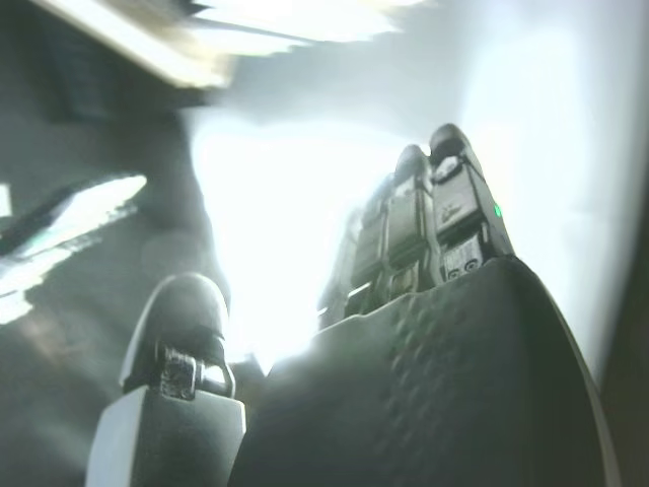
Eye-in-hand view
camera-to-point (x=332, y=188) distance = 485 mm
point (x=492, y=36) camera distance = 310 mm
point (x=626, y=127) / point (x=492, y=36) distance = 147 mm
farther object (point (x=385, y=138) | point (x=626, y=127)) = Point (x=385, y=138)
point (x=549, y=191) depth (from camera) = 302 mm
